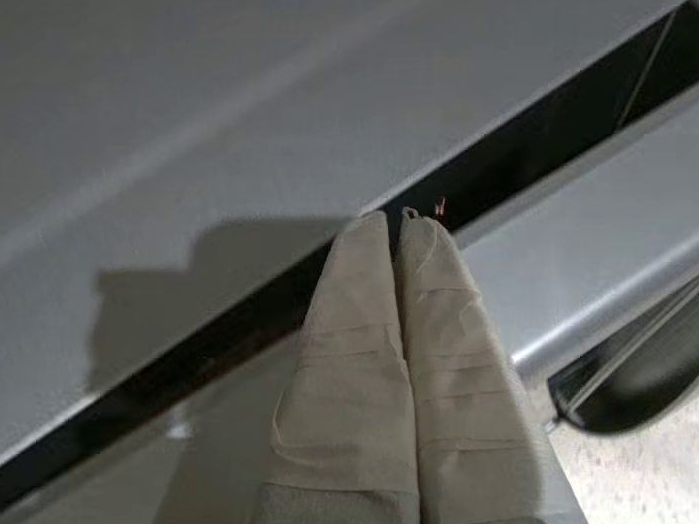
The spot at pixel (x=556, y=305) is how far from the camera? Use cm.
Roughly 13.7 centimeters.
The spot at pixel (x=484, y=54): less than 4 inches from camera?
nope
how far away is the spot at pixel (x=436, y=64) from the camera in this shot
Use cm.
I'd say 14.7 centimeters.
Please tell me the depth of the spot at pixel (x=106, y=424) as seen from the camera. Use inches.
Roughly 5.0 inches from the viewpoint.
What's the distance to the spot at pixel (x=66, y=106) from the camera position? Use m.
It's about 0.154 meters away.
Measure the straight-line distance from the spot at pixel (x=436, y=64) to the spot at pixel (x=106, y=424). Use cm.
About 10.6 centimeters.
